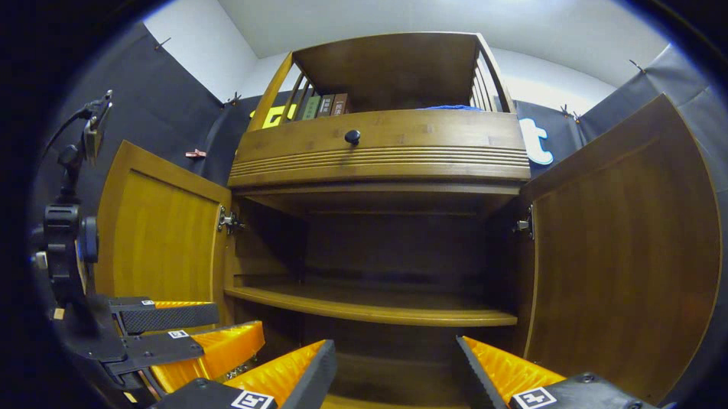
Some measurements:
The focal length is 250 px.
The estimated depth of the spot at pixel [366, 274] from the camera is 666 mm.
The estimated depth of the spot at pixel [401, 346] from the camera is 590 mm.
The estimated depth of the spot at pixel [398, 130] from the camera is 404 mm.
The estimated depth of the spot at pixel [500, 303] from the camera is 371 mm.
